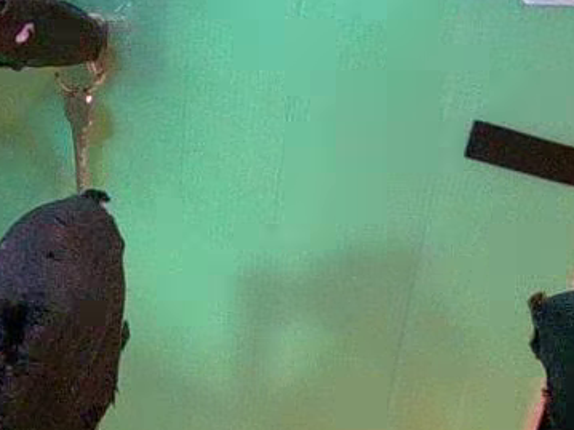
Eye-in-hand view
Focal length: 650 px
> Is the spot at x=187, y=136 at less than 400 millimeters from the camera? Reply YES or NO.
YES.
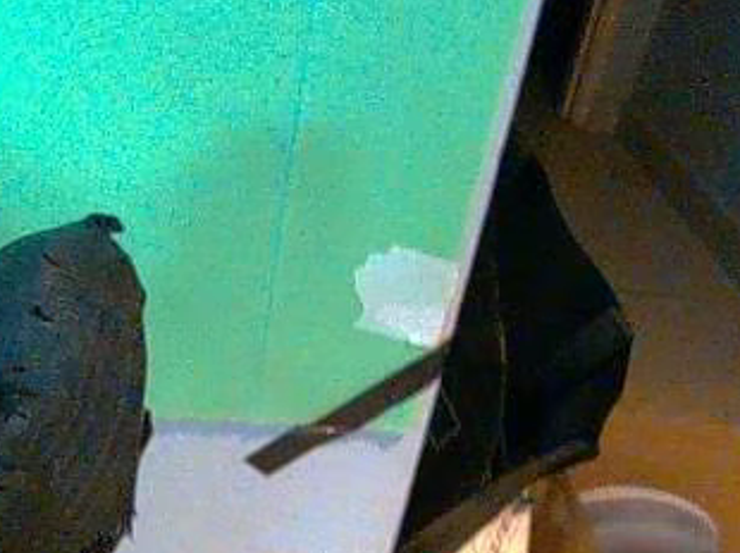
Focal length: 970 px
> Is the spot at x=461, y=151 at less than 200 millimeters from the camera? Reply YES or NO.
NO.
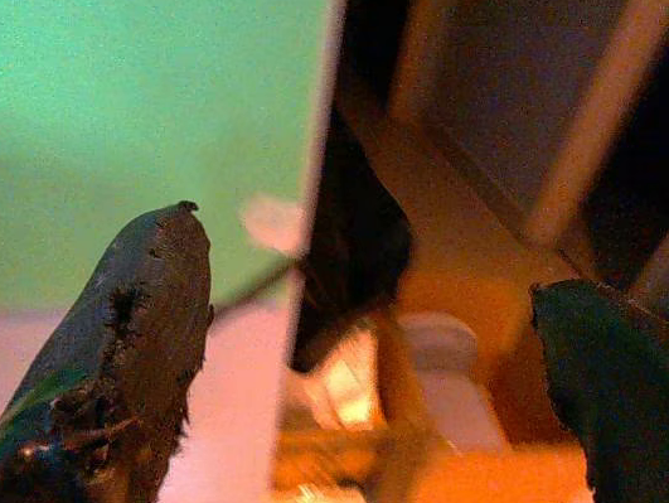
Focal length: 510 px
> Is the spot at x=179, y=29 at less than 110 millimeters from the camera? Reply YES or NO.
NO.
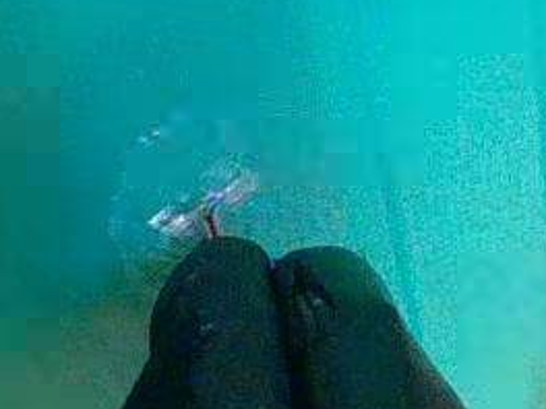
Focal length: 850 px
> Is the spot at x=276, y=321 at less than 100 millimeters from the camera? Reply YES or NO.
YES.
